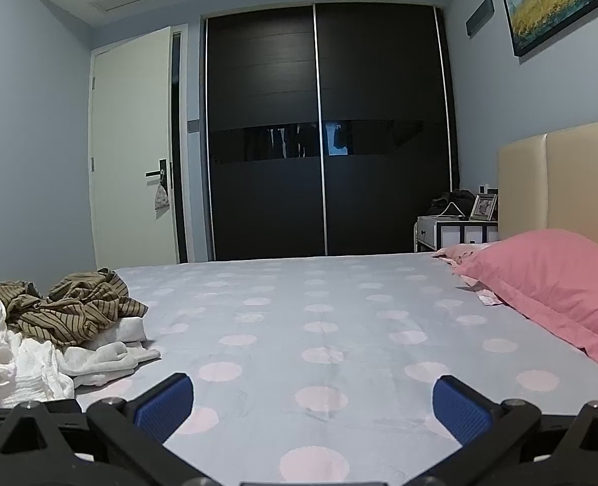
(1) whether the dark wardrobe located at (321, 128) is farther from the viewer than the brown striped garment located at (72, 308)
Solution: Yes
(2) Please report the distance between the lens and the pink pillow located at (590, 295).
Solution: Approximately 1.9 ft
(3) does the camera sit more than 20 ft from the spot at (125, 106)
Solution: No
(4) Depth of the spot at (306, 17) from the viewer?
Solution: Approximately 7.9 ft
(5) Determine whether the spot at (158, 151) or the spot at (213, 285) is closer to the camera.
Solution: The spot at (213, 285)
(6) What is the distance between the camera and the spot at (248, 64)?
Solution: Approximately 8.1 ft
